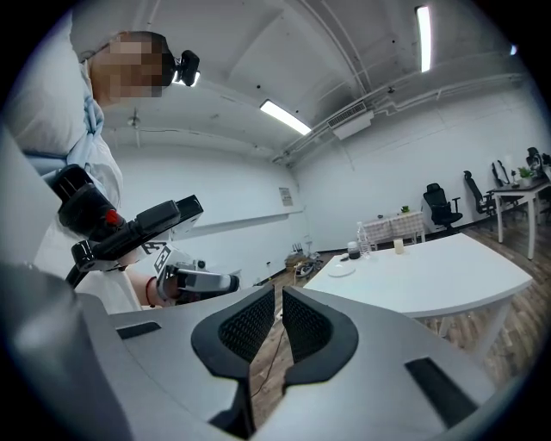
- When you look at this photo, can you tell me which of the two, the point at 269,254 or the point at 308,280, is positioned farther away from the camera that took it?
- The point at 269,254.
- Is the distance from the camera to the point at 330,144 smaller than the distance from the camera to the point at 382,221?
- Nope.
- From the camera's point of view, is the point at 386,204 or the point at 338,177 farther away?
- The point at 338,177.
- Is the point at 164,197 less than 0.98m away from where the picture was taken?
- Nope.
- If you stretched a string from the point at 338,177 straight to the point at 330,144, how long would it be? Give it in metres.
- ~0.97m.
